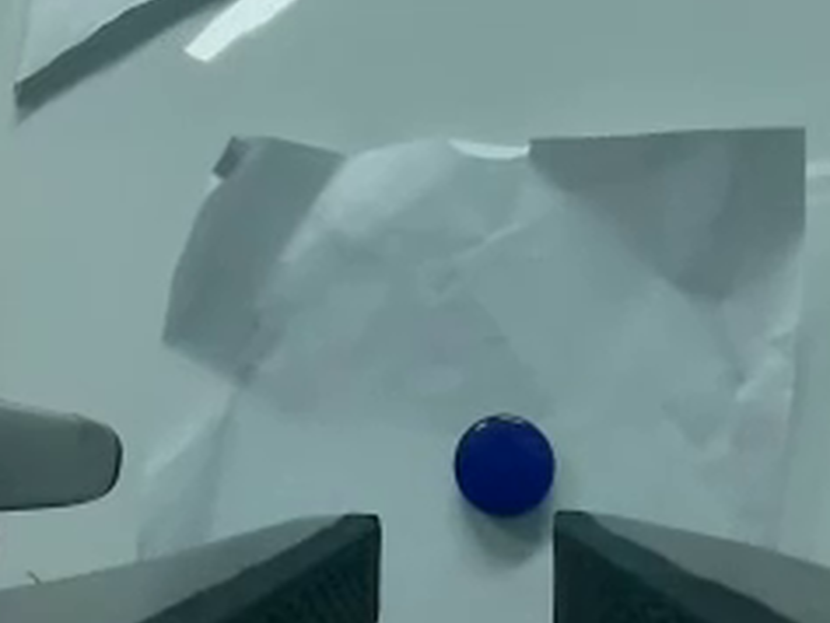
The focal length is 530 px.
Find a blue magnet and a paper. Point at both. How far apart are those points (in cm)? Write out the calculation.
Blue magnet: at (509, 467), depth ~ 14.5 cm
Paper: at (509, 278), depth ~ 16.4 cm
Offset across the image ~ 5.4 cm
Depth offset = 16.4 - 14.5 = 1.9 cm
Straight-line distance = sqrt(offset across the image**2 + depth offset**2) = sqrt(5.4**2 + 1.9**2) = 5.7 cm
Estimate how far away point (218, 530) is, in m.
0.17
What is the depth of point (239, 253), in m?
0.19
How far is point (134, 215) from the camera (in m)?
0.22
